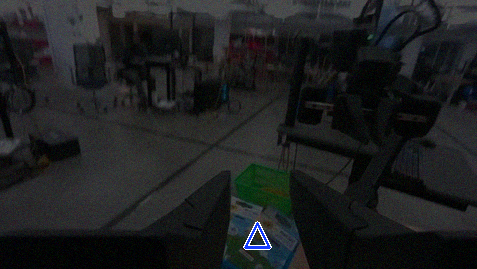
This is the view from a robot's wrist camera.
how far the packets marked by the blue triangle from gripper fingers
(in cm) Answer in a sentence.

The distance from the fingertips to the packets marked by the blue triangle is 29.7 cm.

